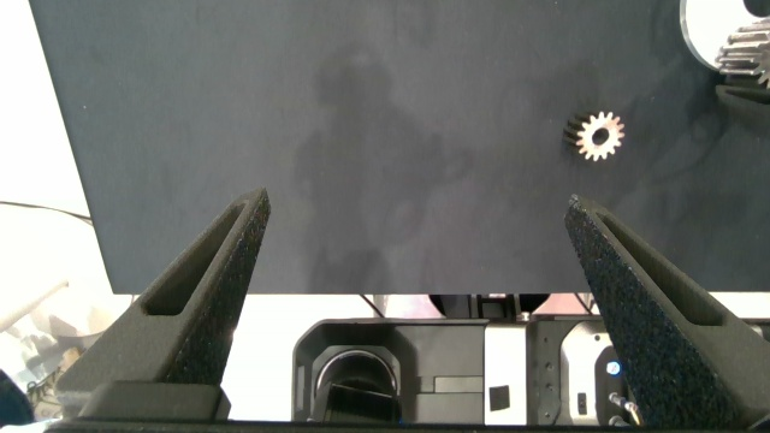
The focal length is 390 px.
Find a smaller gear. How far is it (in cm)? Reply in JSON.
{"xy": [594, 134], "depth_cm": 34.6}
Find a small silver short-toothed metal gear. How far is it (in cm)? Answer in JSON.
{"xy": [744, 54], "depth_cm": 32.5}
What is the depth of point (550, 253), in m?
0.404
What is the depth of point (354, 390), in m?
0.337
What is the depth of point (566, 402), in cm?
50.0
